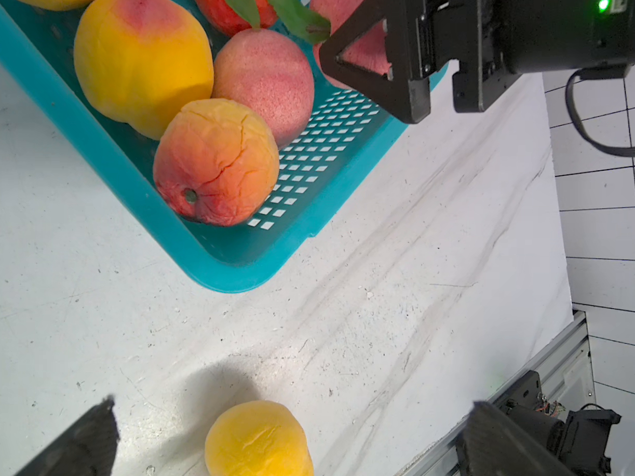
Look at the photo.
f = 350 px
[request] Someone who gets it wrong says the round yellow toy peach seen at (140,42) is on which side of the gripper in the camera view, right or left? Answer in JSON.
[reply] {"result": "right"}
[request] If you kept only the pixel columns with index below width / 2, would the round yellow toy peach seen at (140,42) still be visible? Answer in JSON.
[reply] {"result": "yes"}
